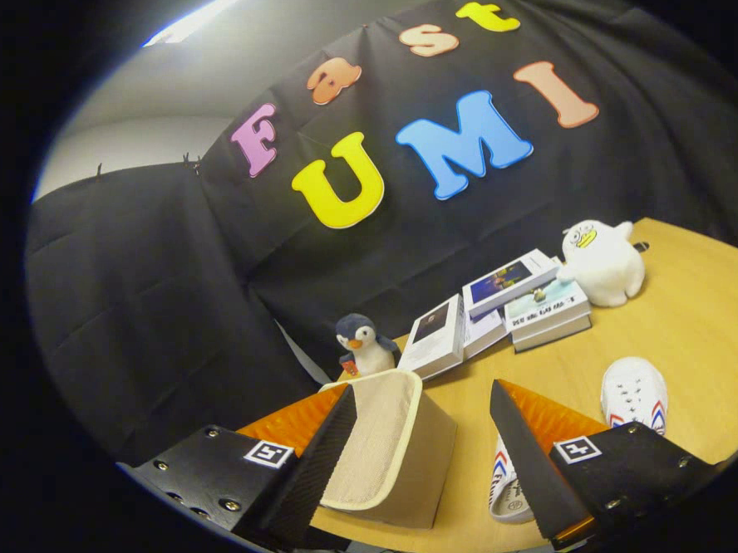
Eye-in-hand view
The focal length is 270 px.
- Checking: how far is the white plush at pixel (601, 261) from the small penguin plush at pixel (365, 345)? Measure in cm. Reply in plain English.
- A string stretched from the white plush at pixel (601, 261) to the small penguin plush at pixel (365, 345) would measure 58.3 cm.
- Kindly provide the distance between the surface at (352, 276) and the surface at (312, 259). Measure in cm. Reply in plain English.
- The surface at (352, 276) and the surface at (312, 259) sit about 18.9 cm from each other.
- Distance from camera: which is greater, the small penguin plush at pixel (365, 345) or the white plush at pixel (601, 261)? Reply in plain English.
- Between the small penguin plush at pixel (365, 345) and the white plush at pixel (601, 261), the greater distance from the camera belongs to the small penguin plush.
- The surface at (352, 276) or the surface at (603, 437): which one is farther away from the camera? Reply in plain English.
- Checking the surface at (352, 276) against the surface at (603, 437), the farther from the camera turns out to be the surface at (352, 276).
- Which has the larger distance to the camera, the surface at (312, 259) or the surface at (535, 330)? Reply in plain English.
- Of the surface at (312, 259) and the surface at (535, 330), the more remote from the camera is the surface at (312, 259).
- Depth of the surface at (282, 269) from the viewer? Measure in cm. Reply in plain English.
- Measured from the camera, the surface at (282, 269) is 114.5 cm away.
